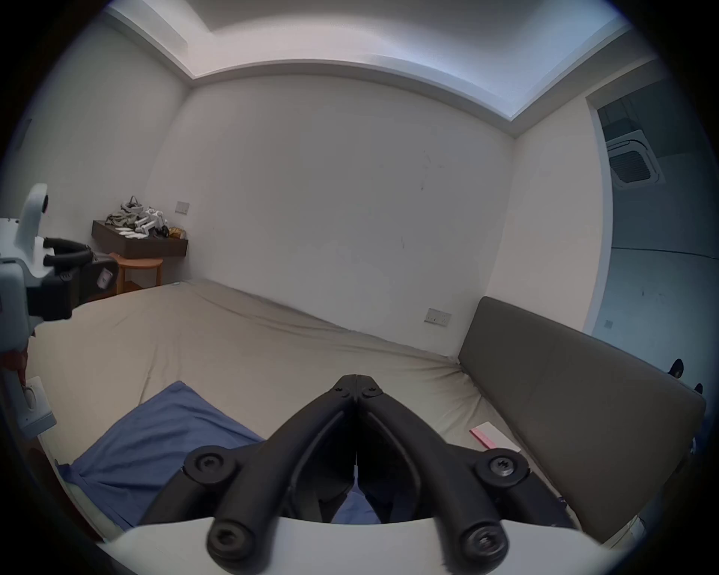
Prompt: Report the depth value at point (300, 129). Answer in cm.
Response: 120.2 centimetres

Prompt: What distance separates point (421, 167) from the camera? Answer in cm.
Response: 122.8 centimetres

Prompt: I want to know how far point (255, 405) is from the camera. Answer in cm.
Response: 51.4 centimetres

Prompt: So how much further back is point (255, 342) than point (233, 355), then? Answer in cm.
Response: 14.8 centimetres

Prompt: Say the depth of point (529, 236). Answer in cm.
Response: 97.6 centimetres

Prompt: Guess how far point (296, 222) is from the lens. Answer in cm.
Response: 130.2 centimetres

